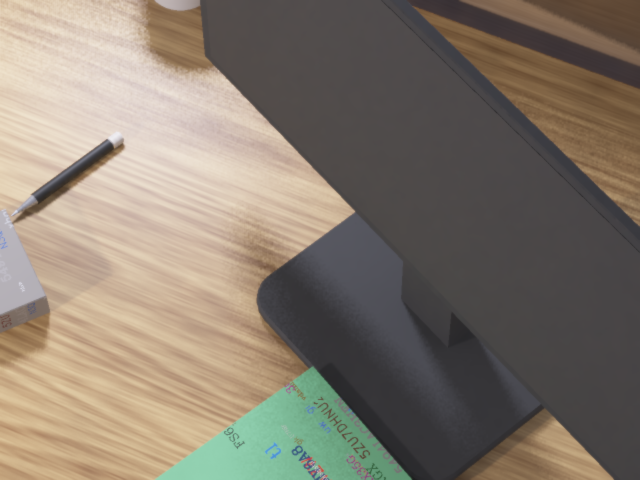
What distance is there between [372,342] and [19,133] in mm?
344

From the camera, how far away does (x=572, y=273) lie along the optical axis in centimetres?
148.5

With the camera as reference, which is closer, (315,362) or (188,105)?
(315,362)

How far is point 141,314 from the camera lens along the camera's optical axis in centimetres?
181.7

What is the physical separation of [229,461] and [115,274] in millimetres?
191

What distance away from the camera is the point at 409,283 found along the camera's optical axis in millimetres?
1774

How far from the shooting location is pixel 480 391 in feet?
5.816

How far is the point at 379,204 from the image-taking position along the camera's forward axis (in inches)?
66.73

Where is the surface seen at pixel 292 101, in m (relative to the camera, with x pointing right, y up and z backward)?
(-0.020, 0.101, -1.714)

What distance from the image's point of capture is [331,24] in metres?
1.564

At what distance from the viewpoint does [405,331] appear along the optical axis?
5.897ft

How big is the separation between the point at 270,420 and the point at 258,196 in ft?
0.668

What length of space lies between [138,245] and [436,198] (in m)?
0.335

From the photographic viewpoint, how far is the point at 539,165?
1427 mm

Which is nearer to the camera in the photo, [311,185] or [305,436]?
[305,436]

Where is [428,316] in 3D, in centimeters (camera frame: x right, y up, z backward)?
(8.3, -5.8, -178.4)
